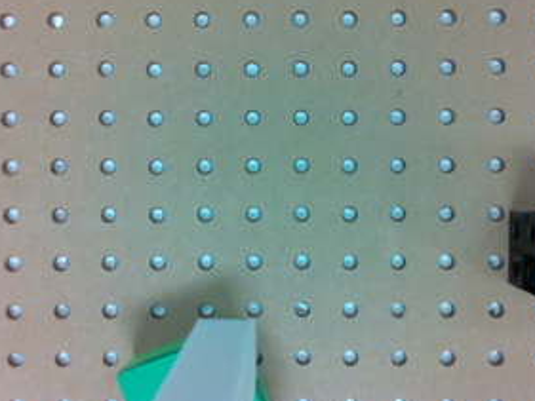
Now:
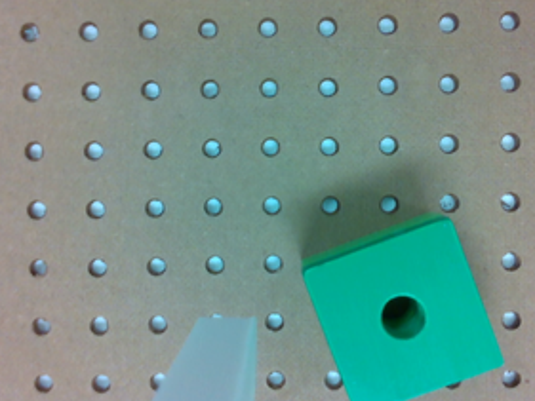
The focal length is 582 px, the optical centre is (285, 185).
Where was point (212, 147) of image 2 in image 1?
[62, 261]
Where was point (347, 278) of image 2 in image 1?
[152, 380]
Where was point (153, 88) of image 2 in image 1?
[14, 213]
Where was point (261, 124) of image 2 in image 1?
[102, 244]
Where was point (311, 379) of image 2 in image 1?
out of view
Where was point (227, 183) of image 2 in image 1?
[73, 292]
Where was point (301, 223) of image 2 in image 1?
[134, 325]
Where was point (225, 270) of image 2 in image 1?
[71, 364]
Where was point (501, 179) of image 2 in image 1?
[295, 291]
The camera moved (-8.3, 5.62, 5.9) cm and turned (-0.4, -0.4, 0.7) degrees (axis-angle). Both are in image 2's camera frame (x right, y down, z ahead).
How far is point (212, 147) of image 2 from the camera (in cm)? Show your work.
Match in image 1: (62, 261)
Lens distortion: small
Without the rotation = (62, 261) rotated by (0.4, 0.4, -0.7) degrees = (68, 259)
Shift in x = 68 - 212 = -144 px
Pixels from centre = 68 - 285 = -217 px
Depth = (focal length * move right - pixels from centre * move ahead) / shift = (582 * (-8.3) - (-217) * 5.9) / (-144) = (-4830.6 - (-1280.3)) / (-144) = -3550.3 / (-144) = 24.7 cm
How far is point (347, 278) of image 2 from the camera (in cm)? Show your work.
Match in image 1: (152, 380)
Lens distortion: small
Without the rotation = (152, 380) rotated by (0.4, 0.4, -0.7) degrees = (159, 377)
Shift in x = 159 - 347 = -188 px
Pixels from centre = 159 - 285 = -126 px
Depth = (focal length * move right - pixels from centre * move ahead) / shift = (582 * (-8.3) - (-126) * 5.9) / (-188) = (-4830.6 - (-743.4)) / (-188) = -4087.2 / (-188) = 21.7 cm
